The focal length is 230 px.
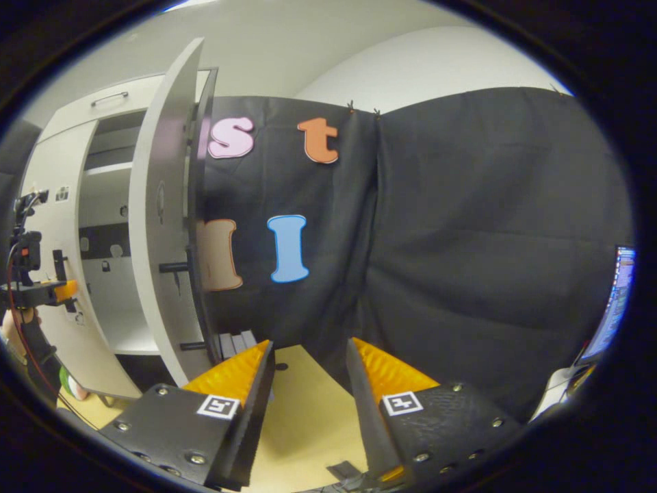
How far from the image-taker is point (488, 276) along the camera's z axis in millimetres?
534

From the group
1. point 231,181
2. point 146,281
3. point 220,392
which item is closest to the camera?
point 220,392

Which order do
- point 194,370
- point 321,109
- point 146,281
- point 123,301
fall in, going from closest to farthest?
1. point 146,281
2. point 194,370
3. point 123,301
4. point 321,109

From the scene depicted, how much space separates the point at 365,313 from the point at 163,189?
0.996 m

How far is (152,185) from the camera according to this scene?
0.421 ft

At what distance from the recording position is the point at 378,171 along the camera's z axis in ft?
3.110

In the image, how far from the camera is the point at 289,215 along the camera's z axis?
80.1cm

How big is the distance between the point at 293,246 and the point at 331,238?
6.45 inches

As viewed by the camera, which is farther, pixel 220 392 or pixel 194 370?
pixel 194 370

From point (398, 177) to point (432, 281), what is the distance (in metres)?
0.505

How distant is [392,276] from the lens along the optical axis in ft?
2.864

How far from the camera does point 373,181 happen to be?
953 millimetres

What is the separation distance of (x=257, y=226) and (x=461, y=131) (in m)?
0.868

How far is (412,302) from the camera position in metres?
0.775

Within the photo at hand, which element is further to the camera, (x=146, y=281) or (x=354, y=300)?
(x=354, y=300)

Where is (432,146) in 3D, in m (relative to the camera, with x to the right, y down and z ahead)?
(0.418, -0.441, 0.710)

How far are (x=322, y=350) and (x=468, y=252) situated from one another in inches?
31.59

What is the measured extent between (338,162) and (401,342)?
0.893 m

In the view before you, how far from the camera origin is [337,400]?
529 millimetres

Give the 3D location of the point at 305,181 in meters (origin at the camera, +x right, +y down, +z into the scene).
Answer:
(-0.086, -0.288, 0.821)

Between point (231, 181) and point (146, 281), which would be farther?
point (231, 181)

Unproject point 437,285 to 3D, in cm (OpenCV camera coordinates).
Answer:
(38.3, 14.9, 68.8)

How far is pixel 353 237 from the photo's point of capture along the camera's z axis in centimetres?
92.7
